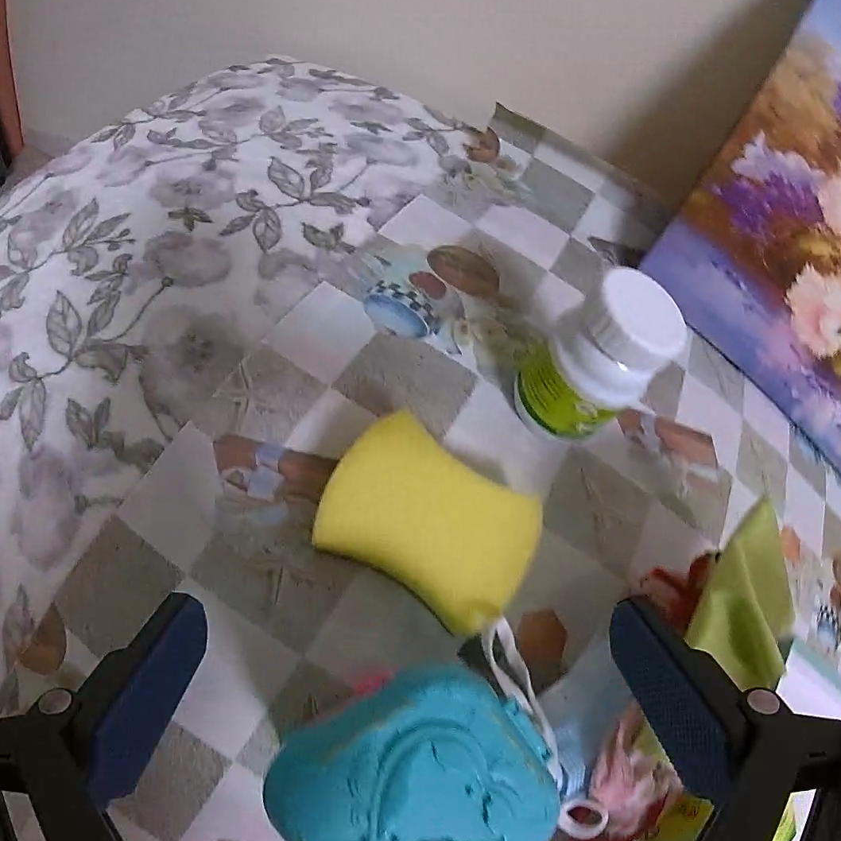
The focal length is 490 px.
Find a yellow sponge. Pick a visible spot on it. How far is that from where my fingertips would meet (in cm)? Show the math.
Where the fingertips would meet: at (403, 586), depth ≈ 13.1 cm
Yellow sponge: at (400, 507), depth ≈ 21.3 cm
Ahead = object depth - fingertip depth = 21.3 - 13.1 = 8.2 cm
Right of the fingertips ≈ -0.2 cm
Down from the fingertips ≈ -1.4 cm
Total distance = sqrt(ahead^2 + right^2 + down^2) = sqrt(8.2^2 + (-0.2)^2 + (-1.4)^2) = 8.3 cm
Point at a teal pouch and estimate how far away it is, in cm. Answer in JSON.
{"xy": [413, 797], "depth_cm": 11.8}
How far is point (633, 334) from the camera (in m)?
0.190
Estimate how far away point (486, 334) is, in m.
0.302
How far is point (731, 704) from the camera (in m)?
0.064
